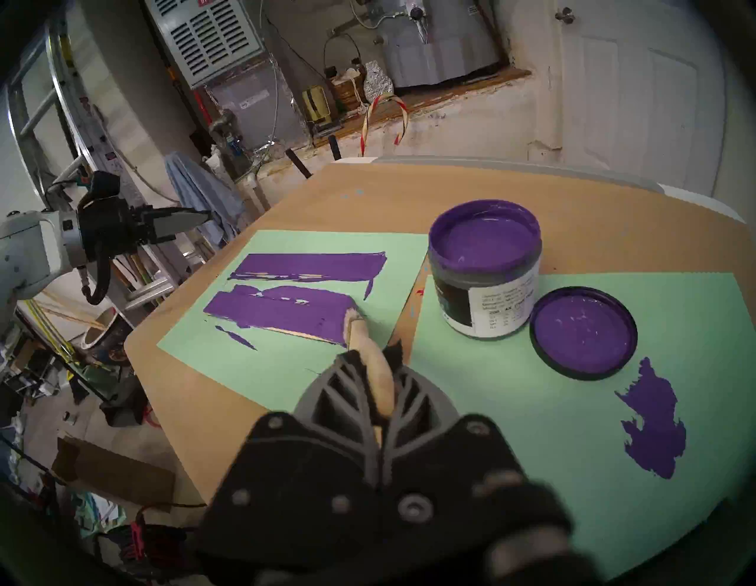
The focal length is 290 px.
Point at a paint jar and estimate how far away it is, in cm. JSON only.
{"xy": [486, 245], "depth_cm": 18.6}
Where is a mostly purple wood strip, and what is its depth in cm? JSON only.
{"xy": [313, 312], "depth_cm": 28.2}
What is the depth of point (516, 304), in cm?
17.9
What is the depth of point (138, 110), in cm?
103.8
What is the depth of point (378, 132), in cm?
129.8
